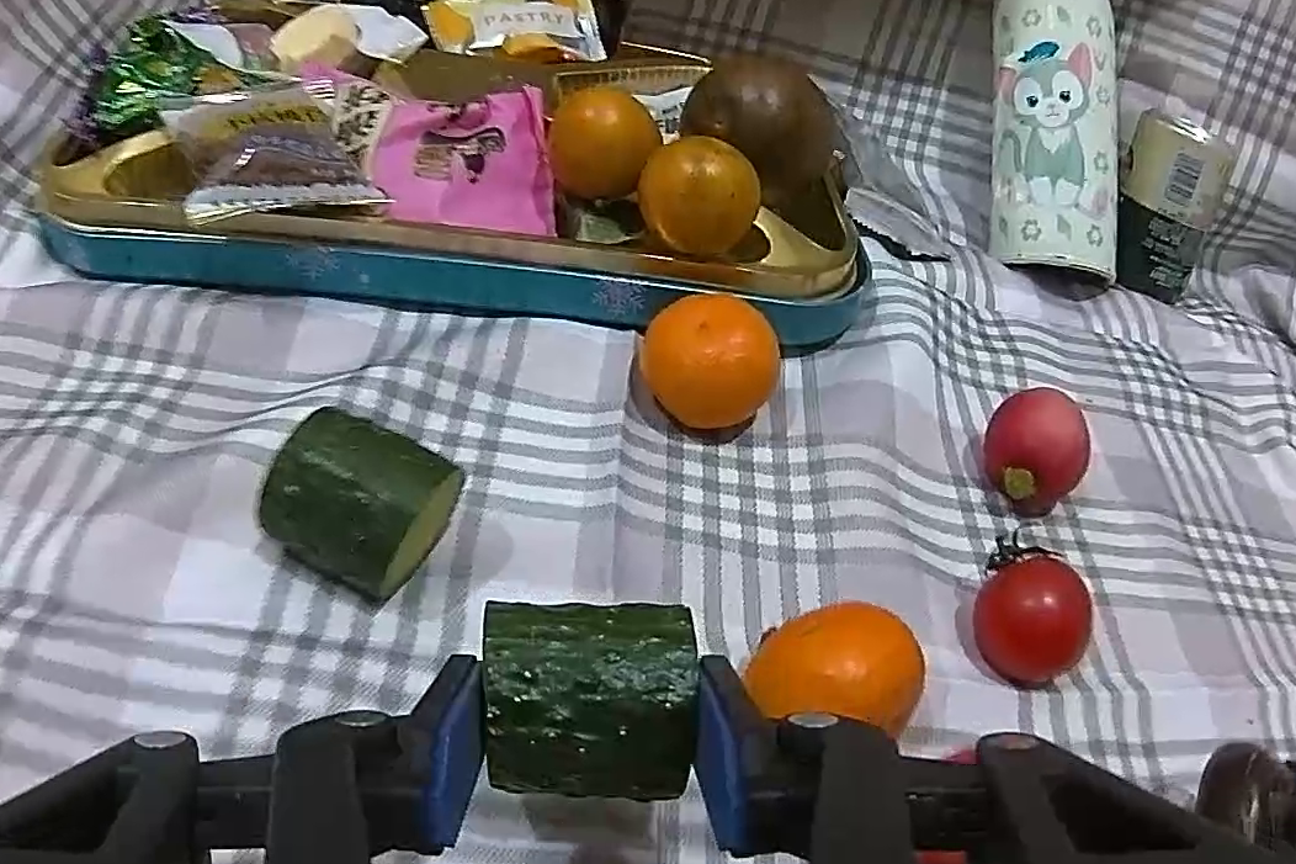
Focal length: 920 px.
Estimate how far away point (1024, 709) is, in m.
0.220
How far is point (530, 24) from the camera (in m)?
0.378
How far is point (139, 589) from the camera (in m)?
0.200
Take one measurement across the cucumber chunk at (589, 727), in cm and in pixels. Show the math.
True span ≈ 3.2 cm
Endpoints: (589, 798), (591, 604)
Span in the image = √((591 − 589)² + (798 − 604)²) = 194 px
